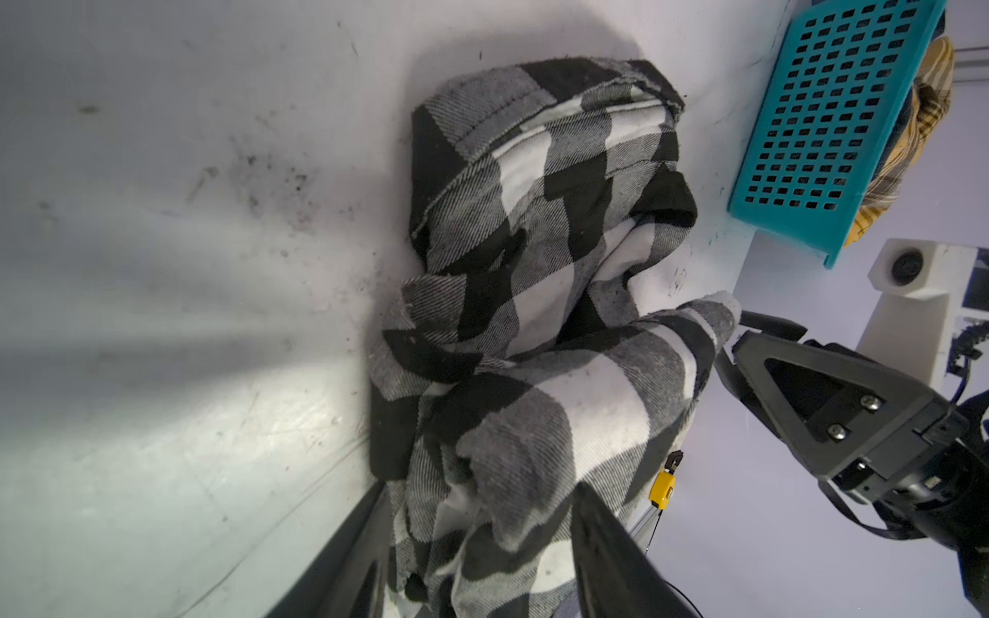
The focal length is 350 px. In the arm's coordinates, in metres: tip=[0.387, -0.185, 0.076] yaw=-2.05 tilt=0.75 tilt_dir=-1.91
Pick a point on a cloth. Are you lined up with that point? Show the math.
Cloth: at (519, 224)
Where the gripper would land if lowered straight down: (407, 428)
Offset right in the image: about 0.049 m
Offset up in the image: about 0.062 m
Image right, in the arm's axes = (cos(yaw), sin(yaw)) = (cos(-2.05), sin(-2.05)) = (-0.461, -0.887)
Image up, in the arm's axes = (-sin(yaw), cos(yaw)) = (0.887, -0.461)
Move = offset right * image right + offset up * image up = 0.049 * (-0.461, -0.887) + 0.062 * (0.887, -0.461) = (0.032, -0.072) m
Target = tip + move = (0.387, -0.185) + (0.032, -0.072) = (0.419, -0.257) m
Distance to move = sqrt(0.032^2 + (-0.072)^2) = 0.079 m
Lined up (within 0.02 m)? 0.079 >= 0.02, so no
